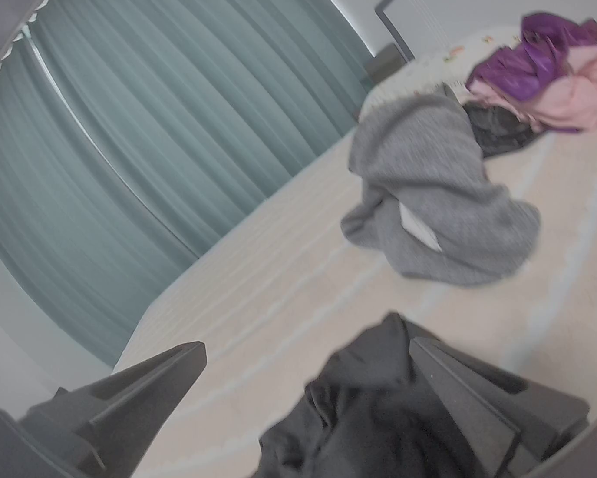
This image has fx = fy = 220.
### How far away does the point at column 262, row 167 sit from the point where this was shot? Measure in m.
1.267 meters

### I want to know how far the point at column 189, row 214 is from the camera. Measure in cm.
128.1 centimeters

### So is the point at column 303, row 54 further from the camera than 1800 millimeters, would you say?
no

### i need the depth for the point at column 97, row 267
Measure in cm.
128.5 centimeters

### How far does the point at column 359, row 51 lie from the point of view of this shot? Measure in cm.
114.9 centimeters

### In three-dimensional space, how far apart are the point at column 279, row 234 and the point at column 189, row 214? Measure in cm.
99.6 centimeters

